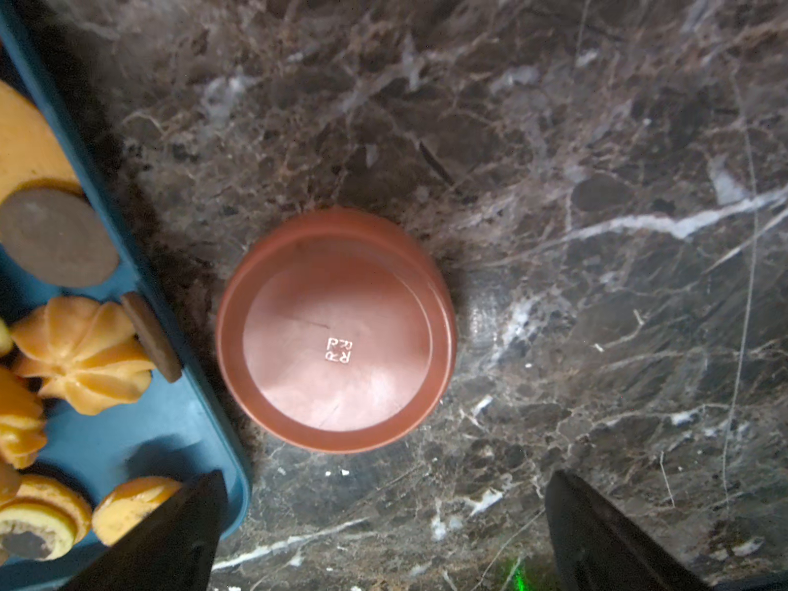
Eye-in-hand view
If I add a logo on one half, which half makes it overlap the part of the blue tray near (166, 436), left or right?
left
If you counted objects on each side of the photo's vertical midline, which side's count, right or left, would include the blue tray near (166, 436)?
left
